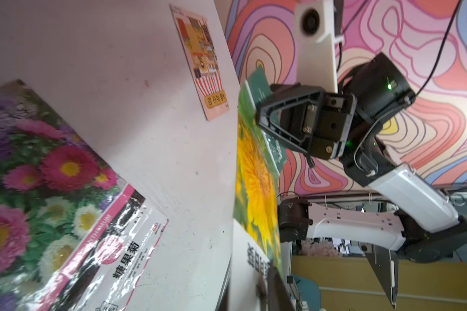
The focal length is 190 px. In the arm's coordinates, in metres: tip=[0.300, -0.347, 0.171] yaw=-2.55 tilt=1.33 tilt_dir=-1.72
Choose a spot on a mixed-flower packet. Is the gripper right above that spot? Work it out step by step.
Mixed-flower packet: at (71, 230)
Spot straight below the gripper: (63, 263)
Offset right in the image ≈ -0.001 m
Offset up in the image ≈ 0.022 m
Image right, in the arm's axes = (cos(yaw), sin(yaw)) = (cos(-2.55), sin(-2.55)) = (-0.830, -0.558)
Image up, in the arm's axes = (-sin(yaw), cos(yaw)) = (0.558, -0.830)
Move = offset right × image right + offset up × image up = -0.001 × (-0.830, -0.558) + 0.022 × (0.558, -0.830) = (0.013, -0.018) m
New position = tip + move = (0.300, -0.347) + (0.013, -0.018) = (0.313, -0.365) m
Length of the move = √(0.013² + (-0.018)²) = 0.022 m
Lined up (within 0.02 m)? 0.022 ≥ 0.02, so no
